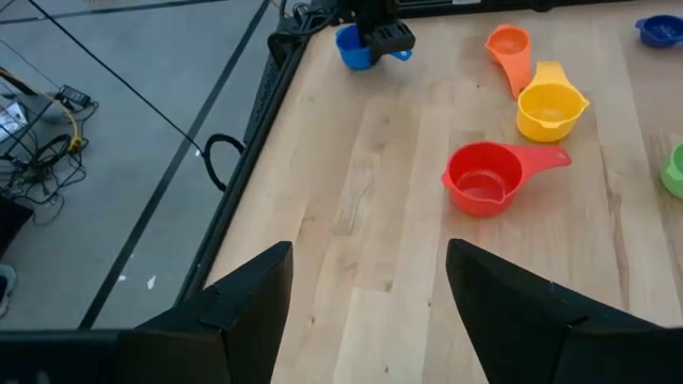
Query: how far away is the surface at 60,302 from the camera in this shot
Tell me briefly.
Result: The surface at 60,302 sits 167.9 centimetres from the camera.
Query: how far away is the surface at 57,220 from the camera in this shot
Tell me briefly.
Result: The surface at 57,220 sits 200.4 centimetres from the camera.
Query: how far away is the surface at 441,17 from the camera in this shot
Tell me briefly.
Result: The surface at 441,17 sits 65.6 centimetres from the camera.
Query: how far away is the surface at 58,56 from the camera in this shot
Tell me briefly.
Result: The surface at 58,56 sits 307.1 centimetres from the camera.
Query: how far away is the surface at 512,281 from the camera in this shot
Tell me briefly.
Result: The surface at 512,281 sits 7.5 centimetres from the camera.
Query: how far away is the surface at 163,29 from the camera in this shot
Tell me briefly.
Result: The surface at 163,29 sits 283.8 centimetres from the camera.
